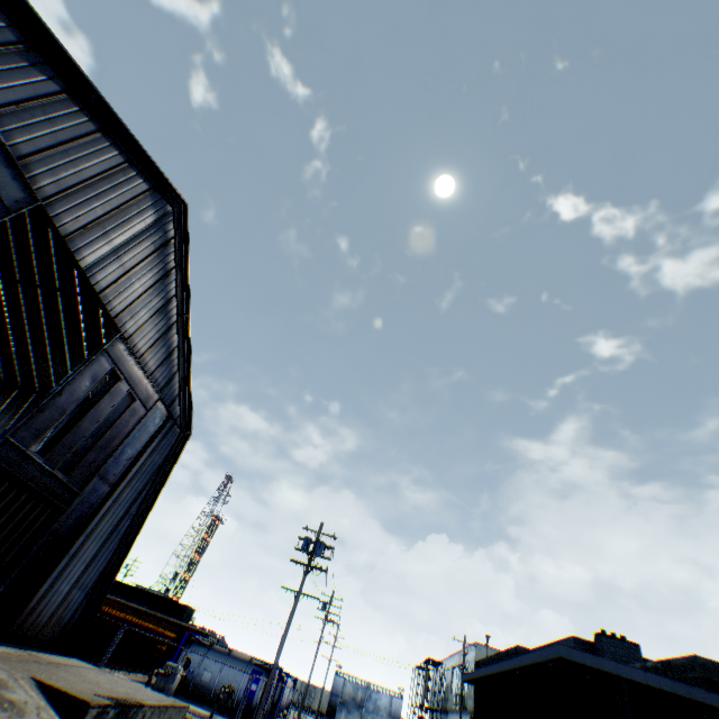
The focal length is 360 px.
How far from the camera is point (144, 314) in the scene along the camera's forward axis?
672 inches

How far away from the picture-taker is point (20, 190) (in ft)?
36.5

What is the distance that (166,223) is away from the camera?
682 inches

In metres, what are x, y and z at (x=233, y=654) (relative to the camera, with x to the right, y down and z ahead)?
(-8.68, 20.25, 24.69)

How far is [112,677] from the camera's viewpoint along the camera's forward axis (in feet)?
49.5

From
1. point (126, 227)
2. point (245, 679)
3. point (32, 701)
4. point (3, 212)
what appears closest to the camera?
point (32, 701)

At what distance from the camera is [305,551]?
21.3 meters

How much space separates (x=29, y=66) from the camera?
10859mm

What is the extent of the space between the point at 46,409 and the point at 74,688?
8.91 m

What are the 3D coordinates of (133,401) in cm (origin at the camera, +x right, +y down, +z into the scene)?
(-1093, 203, 1736)

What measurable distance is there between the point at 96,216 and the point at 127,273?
2.58m

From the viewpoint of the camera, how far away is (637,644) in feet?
66.5

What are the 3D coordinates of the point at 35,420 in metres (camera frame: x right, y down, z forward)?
(-11.69, 2.21, 12.96)

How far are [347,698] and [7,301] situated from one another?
7115 centimetres

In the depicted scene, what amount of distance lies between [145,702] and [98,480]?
344 inches

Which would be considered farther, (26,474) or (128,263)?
(128,263)

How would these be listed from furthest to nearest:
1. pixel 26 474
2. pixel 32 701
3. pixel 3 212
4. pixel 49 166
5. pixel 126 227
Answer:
pixel 126 227 → pixel 26 474 → pixel 49 166 → pixel 3 212 → pixel 32 701

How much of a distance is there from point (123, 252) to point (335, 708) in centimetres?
7336

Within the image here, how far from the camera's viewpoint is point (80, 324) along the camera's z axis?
70.9 feet

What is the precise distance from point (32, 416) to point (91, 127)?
1059cm

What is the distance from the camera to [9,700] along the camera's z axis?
341 inches

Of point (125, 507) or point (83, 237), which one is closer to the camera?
point (83, 237)

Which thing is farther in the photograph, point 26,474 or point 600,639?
point 600,639
